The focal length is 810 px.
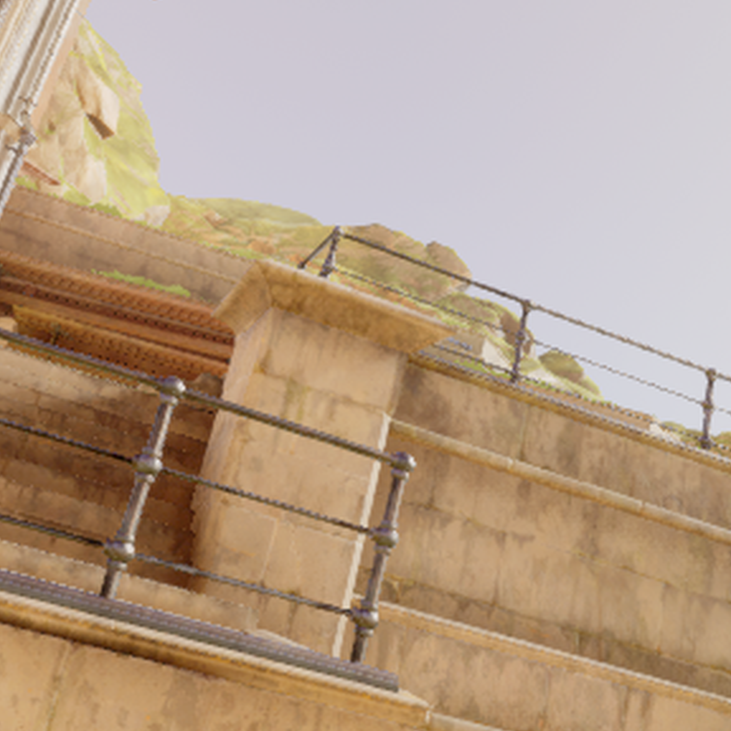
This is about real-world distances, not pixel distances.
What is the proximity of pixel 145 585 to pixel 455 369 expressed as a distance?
332cm

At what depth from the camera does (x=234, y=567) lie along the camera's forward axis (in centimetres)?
570

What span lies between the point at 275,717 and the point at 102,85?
2050 cm

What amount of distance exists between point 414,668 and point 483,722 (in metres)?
0.70

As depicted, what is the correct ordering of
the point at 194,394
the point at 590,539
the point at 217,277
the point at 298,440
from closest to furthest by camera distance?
1. the point at 194,394
2. the point at 298,440
3. the point at 590,539
4. the point at 217,277

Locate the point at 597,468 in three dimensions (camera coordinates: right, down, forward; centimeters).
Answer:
(207, 90, 776)

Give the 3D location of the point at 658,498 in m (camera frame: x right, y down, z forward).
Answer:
(2.66, 1.19, 7.94)

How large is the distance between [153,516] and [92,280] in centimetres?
882

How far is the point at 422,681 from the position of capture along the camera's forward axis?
21.5 feet

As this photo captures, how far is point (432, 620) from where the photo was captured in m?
6.61

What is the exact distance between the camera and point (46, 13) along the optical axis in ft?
46.0

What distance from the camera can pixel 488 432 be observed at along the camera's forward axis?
24.3ft

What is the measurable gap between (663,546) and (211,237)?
22898 millimetres

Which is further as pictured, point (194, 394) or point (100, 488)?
point (100, 488)

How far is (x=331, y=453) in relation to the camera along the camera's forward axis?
6117 mm

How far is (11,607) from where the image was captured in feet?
10.2

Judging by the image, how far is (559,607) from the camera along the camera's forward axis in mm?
7337

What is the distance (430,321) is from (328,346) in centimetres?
81

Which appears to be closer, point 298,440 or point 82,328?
point 298,440

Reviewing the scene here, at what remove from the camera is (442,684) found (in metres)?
6.60

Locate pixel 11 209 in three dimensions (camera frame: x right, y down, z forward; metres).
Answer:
(-7.15, -3.16, 15.52)

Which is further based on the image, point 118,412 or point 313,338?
point 118,412

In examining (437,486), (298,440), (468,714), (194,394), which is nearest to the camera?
(194,394)
